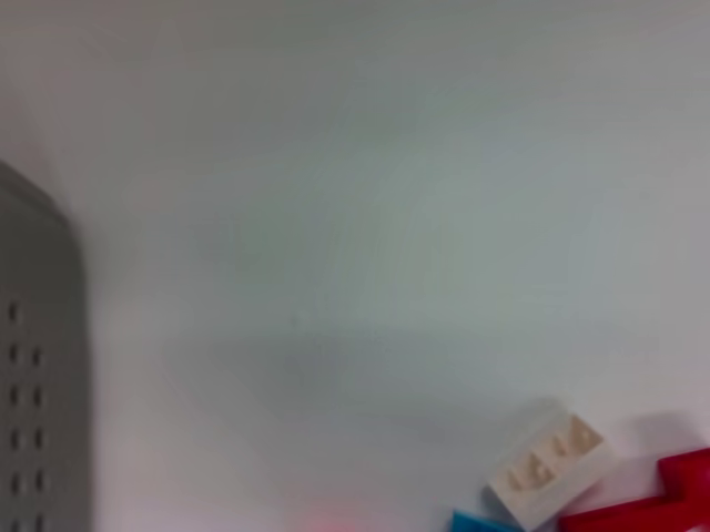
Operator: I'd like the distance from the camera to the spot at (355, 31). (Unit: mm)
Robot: about 226 mm
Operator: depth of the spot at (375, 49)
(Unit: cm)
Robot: about 22 cm
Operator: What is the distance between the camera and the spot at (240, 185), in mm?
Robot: about 219 mm
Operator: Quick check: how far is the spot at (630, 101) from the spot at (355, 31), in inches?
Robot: about 4 in
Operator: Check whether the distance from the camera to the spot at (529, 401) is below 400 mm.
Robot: yes
